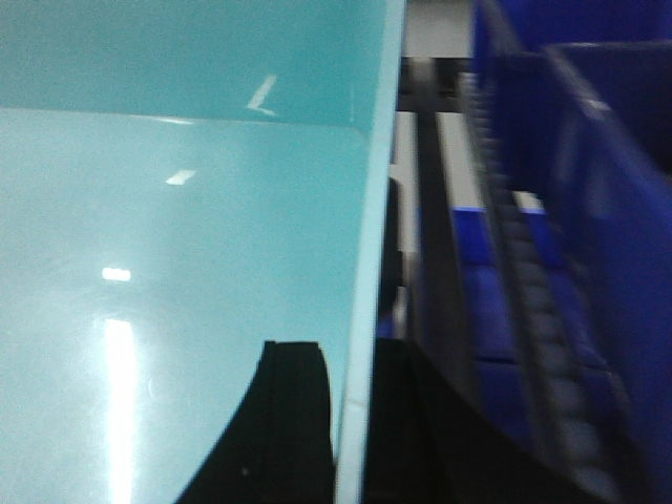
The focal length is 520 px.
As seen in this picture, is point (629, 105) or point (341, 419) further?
point (629, 105)

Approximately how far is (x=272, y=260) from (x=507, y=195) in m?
0.500

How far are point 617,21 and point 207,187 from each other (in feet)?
2.628

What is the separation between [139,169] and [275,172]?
0.184 feet

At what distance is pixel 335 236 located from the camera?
0.208m

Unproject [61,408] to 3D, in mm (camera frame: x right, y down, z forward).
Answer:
(-97, 62, 185)

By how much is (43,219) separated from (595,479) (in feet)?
1.206

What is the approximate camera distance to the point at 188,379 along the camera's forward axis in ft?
0.618

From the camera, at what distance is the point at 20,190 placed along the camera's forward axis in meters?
0.212

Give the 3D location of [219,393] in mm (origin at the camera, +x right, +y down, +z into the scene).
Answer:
(-41, 57, 187)

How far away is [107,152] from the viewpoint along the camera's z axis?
0.216 meters

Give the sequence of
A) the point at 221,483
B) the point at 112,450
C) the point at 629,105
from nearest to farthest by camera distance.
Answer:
the point at 221,483 → the point at 112,450 → the point at 629,105

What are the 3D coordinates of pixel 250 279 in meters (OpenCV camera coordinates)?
(-0.033, 0.017, 0.201)

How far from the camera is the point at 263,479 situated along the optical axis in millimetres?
72

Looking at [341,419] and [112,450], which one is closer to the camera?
[341,419]

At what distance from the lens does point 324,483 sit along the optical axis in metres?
0.075

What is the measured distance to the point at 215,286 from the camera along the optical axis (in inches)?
7.86

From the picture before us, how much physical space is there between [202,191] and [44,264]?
0.217ft

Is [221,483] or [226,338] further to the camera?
[226,338]

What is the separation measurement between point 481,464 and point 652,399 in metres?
0.318

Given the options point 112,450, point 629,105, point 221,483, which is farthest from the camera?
point 629,105

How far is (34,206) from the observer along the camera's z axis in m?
0.210

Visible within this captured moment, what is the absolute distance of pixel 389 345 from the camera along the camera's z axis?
108 mm
